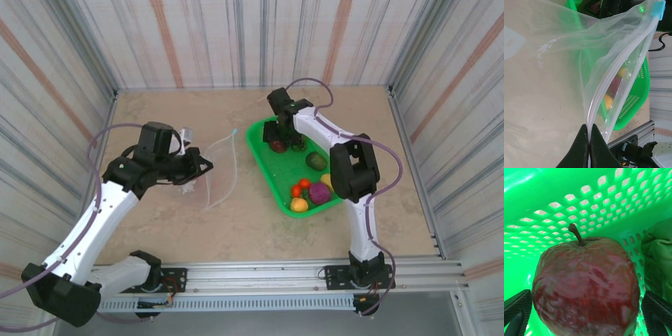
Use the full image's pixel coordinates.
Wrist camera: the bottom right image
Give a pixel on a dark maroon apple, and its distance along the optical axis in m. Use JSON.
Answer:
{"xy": [585, 290], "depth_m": 0.074}

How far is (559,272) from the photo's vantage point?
0.078 metres

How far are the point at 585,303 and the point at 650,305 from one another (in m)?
0.040

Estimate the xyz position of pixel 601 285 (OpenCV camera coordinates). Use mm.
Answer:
(7, 18, 76)

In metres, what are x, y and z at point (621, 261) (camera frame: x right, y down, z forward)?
(0.020, 0.006, 0.084)

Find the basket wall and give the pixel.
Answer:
(580, 206)

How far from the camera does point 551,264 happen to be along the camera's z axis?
0.272ft

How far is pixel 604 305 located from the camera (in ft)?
0.242

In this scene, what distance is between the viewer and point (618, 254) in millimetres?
87

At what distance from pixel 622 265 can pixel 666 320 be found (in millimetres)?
35

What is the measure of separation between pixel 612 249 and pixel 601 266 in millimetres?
17

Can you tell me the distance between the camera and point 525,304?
8.3 cm

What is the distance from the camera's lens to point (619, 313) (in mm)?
75

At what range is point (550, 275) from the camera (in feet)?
0.261

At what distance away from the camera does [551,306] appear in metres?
0.078
